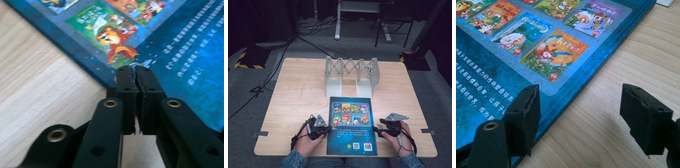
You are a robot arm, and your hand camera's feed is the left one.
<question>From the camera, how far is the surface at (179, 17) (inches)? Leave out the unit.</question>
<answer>5.7</answer>
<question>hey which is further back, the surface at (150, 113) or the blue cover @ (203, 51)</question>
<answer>blue cover @ (203, 51)</answer>
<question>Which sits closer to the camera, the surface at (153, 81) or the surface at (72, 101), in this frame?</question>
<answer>surface at (153, 81)</answer>
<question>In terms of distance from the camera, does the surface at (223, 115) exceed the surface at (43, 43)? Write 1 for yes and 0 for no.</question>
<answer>0</answer>
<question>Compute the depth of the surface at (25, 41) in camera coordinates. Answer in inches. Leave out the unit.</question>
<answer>5.4</answer>
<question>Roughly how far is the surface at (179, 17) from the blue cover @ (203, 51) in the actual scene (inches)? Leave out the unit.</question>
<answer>1.6</answer>
